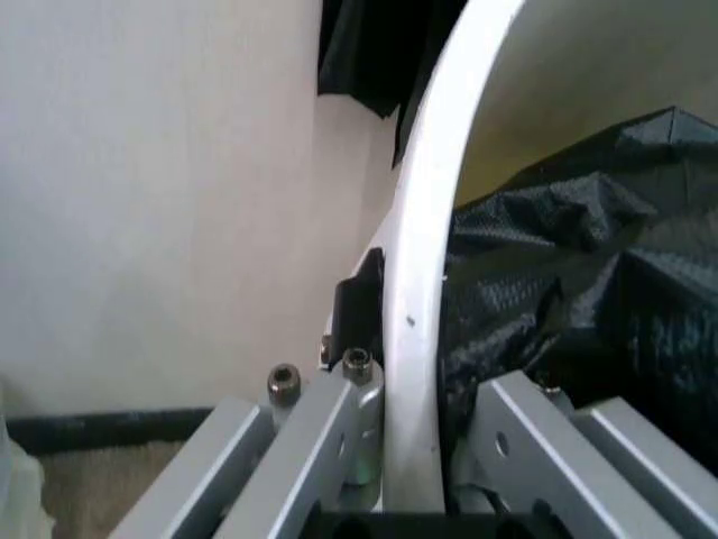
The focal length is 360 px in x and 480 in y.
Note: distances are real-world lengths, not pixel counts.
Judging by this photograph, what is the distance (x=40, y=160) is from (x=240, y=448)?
322 millimetres

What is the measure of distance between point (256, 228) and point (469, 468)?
0.30m

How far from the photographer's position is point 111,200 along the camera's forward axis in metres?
0.31

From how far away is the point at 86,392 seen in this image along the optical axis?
42.9cm

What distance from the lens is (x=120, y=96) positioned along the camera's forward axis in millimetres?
269

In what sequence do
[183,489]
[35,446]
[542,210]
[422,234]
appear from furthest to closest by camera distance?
[35,446]
[542,210]
[422,234]
[183,489]

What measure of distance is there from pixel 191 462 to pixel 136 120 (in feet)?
0.92

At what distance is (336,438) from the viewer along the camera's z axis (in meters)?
0.07

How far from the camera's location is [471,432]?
90 millimetres

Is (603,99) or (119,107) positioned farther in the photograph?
(119,107)

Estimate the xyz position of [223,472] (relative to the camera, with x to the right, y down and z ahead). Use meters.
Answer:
(-0.025, 0.029, 0.069)

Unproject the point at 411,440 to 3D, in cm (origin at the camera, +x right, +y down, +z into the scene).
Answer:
(1.3, 3.1, 8.8)

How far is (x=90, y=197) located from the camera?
306 millimetres

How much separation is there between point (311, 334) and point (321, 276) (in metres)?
0.07

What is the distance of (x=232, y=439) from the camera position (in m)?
0.07

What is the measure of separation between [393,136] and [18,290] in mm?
371

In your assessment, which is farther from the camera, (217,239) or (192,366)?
(192,366)

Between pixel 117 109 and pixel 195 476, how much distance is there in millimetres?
285

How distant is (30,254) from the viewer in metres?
0.33

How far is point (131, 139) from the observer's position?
0.29 m

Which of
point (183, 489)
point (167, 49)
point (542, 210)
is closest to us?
point (183, 489)

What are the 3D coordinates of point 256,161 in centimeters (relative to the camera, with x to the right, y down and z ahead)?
(-8.8, -7.2, 31.6)

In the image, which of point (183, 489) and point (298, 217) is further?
point (298, 217)
